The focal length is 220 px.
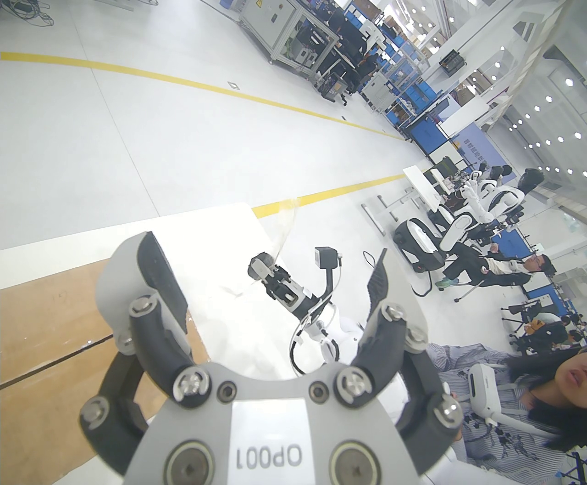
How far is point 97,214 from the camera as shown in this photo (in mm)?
1074

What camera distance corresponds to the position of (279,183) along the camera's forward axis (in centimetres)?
210.5

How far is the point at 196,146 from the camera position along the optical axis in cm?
170.4

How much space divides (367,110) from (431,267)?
18.974 ft

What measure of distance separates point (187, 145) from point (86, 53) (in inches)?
41.83

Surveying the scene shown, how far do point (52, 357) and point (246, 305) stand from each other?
420 millimetres

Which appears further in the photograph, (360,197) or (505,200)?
(360,197)

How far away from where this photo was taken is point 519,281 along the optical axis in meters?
2.723

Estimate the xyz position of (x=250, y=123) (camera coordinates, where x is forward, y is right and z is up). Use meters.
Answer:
(2.329, -0.303, 1.232)

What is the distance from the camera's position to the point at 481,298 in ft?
13.680

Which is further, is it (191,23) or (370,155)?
(370,155)

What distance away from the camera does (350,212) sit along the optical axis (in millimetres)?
2646

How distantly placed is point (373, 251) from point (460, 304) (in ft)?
6.961

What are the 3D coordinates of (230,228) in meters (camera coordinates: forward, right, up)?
(0.721, -0.159, 0.035)

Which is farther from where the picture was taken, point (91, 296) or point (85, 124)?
point (85, 124)

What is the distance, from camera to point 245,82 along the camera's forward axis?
2740 mm

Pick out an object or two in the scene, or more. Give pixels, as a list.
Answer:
- tape strip (286, 221)

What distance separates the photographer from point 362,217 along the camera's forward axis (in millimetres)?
2770
